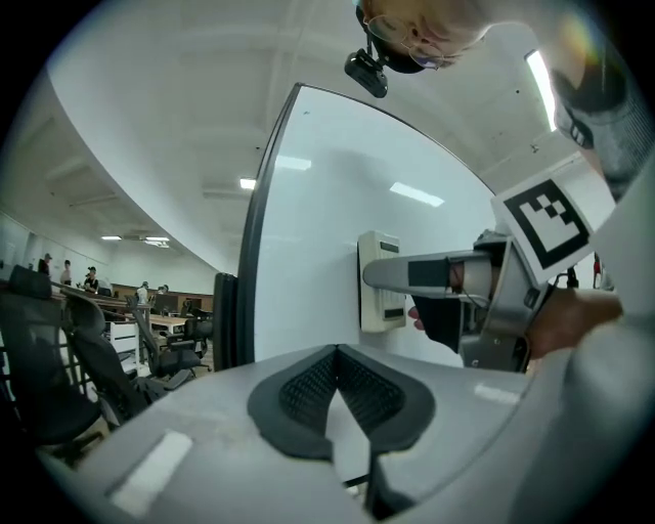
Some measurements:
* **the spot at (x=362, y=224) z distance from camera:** 23.3 centimeters
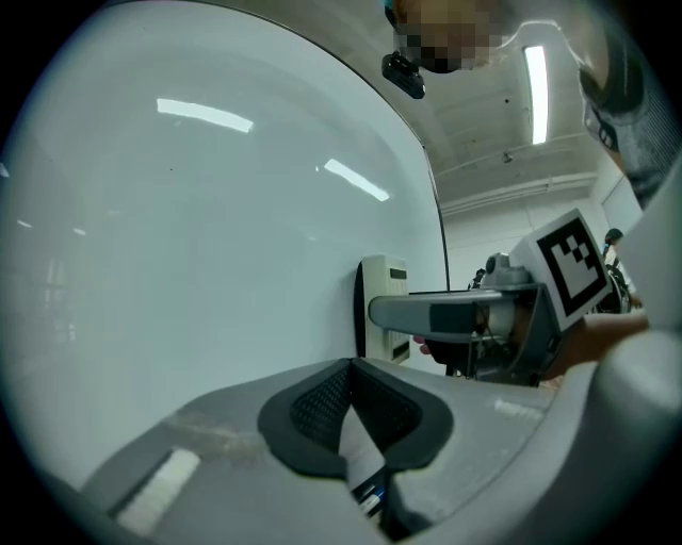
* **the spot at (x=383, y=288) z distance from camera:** 16.6 centimeters
